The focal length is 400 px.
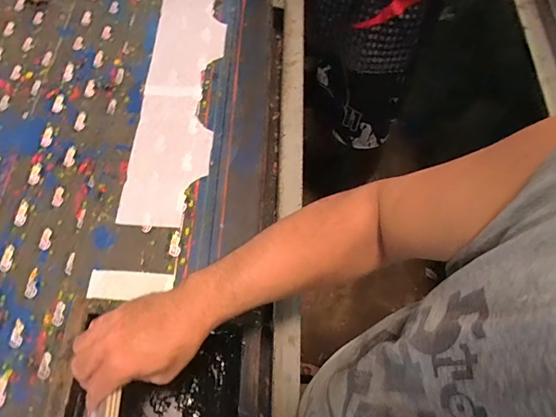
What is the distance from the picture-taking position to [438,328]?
12.27 inches

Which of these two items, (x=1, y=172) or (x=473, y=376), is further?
(x=1, y=172)

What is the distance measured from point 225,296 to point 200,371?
0.178m

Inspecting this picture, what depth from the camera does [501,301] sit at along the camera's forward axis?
10.82 inches

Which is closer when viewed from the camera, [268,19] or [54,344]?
[54,344]

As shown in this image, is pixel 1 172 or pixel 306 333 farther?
pixel 306 333

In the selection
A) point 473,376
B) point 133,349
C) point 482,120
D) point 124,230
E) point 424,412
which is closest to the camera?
point 473,376

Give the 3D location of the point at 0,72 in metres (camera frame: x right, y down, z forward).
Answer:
(-0.545, -0.263, 0.770)

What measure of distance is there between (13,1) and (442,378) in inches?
42.01

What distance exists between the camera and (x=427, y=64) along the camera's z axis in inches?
46.26

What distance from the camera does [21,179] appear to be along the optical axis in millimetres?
652

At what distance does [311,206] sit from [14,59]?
72.0cm

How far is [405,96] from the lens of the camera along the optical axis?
122.1cm

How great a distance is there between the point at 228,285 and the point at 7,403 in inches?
14.23

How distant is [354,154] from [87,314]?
1.142 meters

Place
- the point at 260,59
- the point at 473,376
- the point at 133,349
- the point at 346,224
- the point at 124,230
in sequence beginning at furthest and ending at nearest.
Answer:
the point at 260,59
the point at 124,230
the point at 346,224
the point at 133,349
the point at 473,376

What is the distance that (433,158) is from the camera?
156.7 cm

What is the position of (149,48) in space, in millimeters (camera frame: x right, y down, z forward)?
(-257, -311, 803)

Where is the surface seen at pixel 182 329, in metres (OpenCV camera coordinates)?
(-0.097, 0.122, 0.388)

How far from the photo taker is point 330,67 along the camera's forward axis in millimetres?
1115

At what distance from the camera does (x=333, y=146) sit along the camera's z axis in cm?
142.6

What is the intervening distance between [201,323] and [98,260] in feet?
0.905

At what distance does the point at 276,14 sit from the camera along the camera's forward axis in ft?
2.962
